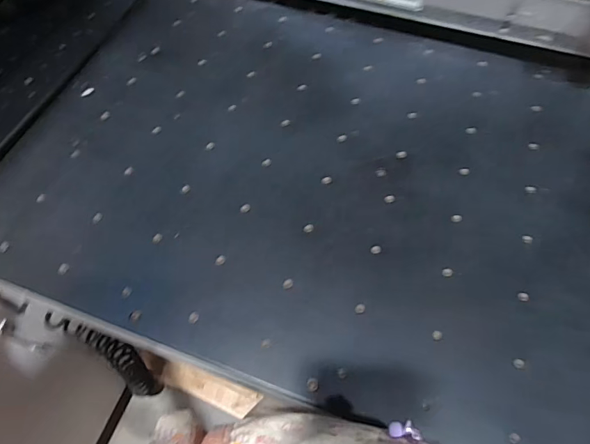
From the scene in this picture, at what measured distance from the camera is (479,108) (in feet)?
2.003

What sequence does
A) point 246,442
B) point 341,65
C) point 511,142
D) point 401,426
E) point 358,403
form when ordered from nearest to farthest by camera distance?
point 246,442 < point 401,426 < point 358,403 < point 511,142 < point 341,65

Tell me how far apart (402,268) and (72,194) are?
41.2 cm

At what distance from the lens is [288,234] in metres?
0.500

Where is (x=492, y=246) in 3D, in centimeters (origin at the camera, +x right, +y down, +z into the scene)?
(22.9, 2.8, 50.2)

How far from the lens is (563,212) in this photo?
52.9 centimetres

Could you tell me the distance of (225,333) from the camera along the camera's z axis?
0.440 m

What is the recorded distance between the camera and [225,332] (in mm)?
440

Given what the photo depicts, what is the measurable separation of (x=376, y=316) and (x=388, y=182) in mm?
177

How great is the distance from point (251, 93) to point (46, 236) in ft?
1.095

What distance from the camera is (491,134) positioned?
23.31 inches

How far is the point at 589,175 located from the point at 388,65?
1.019 ft

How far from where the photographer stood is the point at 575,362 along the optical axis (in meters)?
0.445

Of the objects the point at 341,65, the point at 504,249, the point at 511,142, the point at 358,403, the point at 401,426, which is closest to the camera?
the point at 401,426

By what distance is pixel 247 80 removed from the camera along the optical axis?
62.2 cm

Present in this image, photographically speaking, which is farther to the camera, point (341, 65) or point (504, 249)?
point (341, 65)

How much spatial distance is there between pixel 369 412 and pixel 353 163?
0.297m

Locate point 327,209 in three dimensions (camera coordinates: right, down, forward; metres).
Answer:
(0.039, -0.016, 0.518)

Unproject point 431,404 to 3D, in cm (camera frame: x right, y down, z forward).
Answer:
(13.0, 17.5, 41.4)

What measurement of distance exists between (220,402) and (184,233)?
2.619 feet

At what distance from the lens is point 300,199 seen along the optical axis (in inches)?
20.58

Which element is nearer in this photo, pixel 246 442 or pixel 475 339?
pixel 246 442

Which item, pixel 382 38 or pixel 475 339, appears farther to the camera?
pixel 382 38
